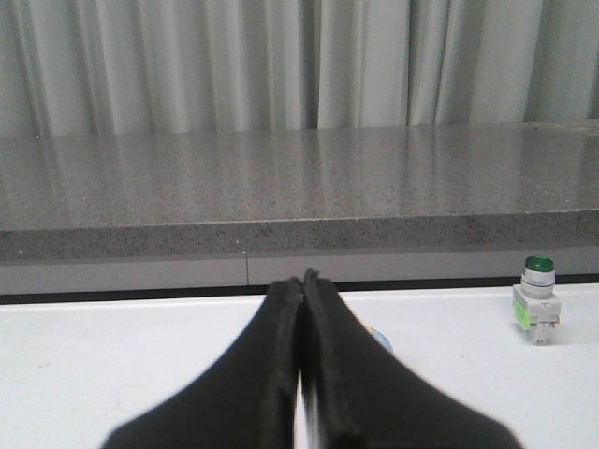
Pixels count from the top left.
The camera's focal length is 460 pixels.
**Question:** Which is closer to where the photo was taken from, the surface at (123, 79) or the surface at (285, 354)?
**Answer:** surface at (285, 354)

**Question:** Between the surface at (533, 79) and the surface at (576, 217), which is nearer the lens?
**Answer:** surface at (576, 217)

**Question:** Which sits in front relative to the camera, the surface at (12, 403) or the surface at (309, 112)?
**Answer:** surface at (12, 403)

